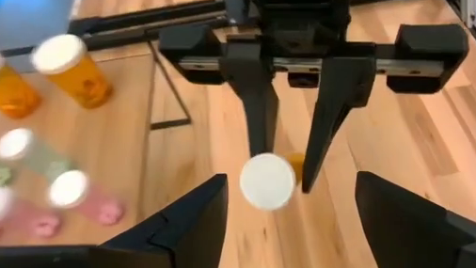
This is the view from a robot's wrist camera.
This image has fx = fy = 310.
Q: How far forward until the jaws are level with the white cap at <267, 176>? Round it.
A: 3 cm
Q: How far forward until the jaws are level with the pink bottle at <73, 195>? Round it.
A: 8 cm
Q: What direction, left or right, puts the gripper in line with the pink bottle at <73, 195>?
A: left
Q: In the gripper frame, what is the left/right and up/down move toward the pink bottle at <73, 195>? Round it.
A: left by 14 cm, then down by 5 cm
